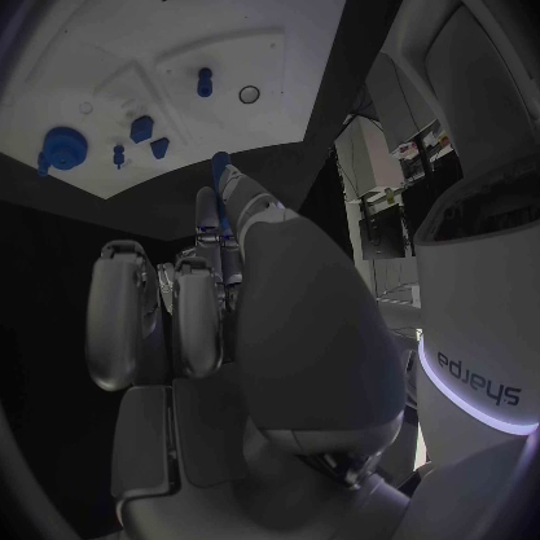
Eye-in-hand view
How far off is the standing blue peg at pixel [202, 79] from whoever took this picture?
4.0 inches

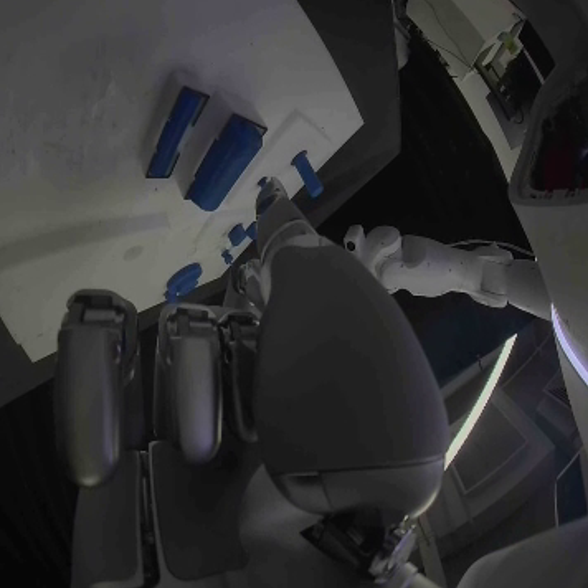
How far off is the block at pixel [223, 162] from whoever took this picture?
5.0 inches

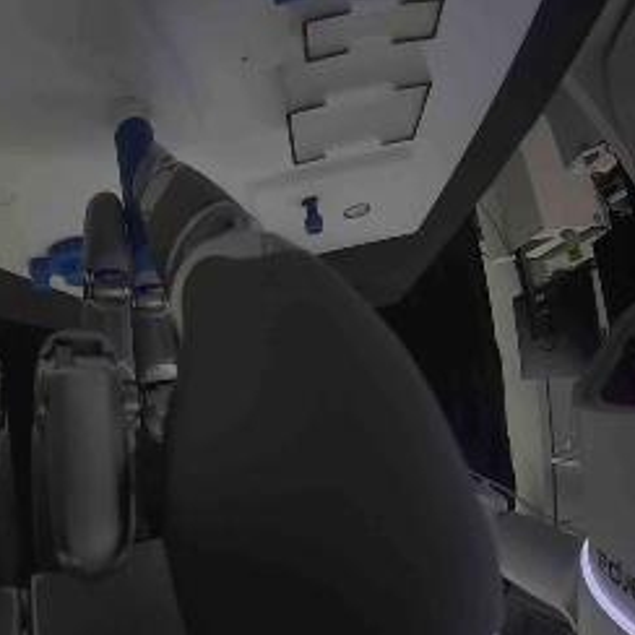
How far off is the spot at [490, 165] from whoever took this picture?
10.9 inches

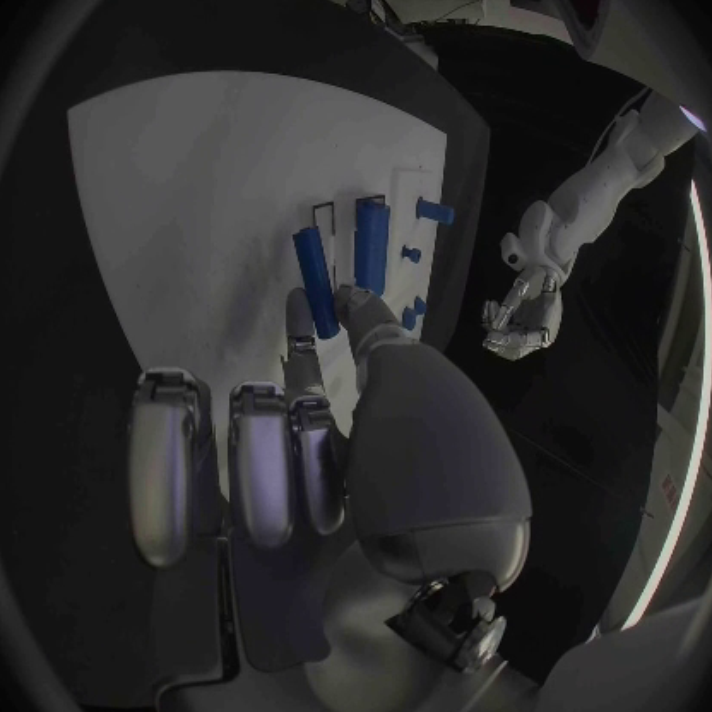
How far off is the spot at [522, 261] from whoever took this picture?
12.7 inches

